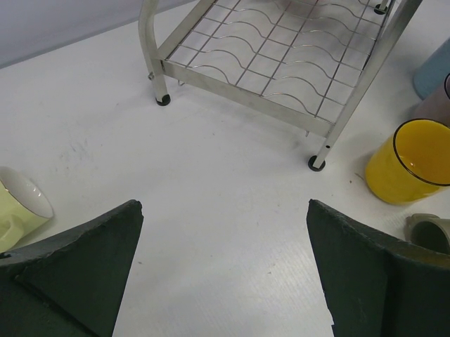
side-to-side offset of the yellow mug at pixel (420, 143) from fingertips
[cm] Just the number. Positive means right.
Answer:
25
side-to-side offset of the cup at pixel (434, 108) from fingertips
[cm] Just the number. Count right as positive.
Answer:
28
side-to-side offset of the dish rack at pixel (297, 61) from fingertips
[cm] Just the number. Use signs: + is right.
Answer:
12
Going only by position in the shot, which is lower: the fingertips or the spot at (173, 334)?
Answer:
the spot at (173, 334)
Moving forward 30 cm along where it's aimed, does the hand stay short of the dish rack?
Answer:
yes
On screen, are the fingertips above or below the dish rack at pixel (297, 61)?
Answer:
below
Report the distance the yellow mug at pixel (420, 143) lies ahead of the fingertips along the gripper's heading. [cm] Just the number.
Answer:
18
